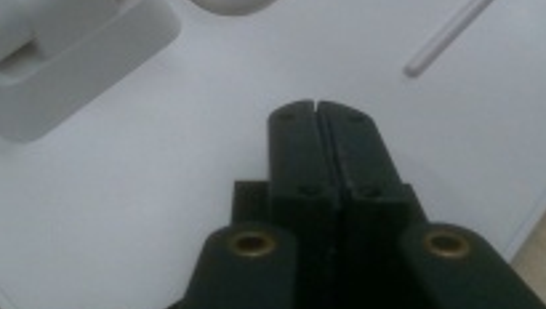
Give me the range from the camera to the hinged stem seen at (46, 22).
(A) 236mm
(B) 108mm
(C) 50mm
B
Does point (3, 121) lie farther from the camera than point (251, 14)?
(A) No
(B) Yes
A
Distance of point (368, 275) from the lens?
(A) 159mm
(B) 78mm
B
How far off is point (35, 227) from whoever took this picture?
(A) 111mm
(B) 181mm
A
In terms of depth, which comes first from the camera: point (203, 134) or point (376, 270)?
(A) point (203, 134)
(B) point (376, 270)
B
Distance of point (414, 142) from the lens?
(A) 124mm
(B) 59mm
A
